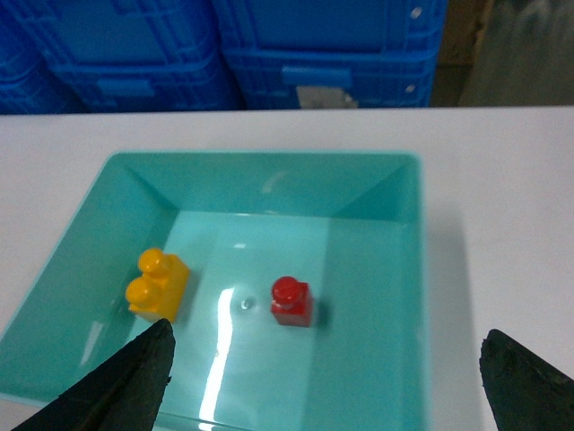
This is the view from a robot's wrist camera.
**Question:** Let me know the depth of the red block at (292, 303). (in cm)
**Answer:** 30.9 cm.

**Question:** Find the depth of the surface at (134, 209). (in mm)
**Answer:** 404 mm.

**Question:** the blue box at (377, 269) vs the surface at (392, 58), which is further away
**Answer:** The surface at (392, 58).

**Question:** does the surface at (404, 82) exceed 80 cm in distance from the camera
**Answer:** No.

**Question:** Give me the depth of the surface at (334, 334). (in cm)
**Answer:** 33.2 cm.

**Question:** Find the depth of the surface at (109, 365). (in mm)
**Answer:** 78 mm.

